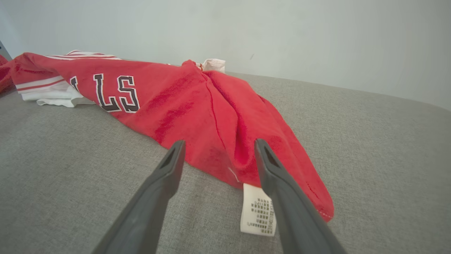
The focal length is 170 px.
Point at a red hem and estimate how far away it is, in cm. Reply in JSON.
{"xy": [225, 155], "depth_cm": 15.4}
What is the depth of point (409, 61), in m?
0.416
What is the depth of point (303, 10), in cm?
42.5
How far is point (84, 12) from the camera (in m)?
0.597
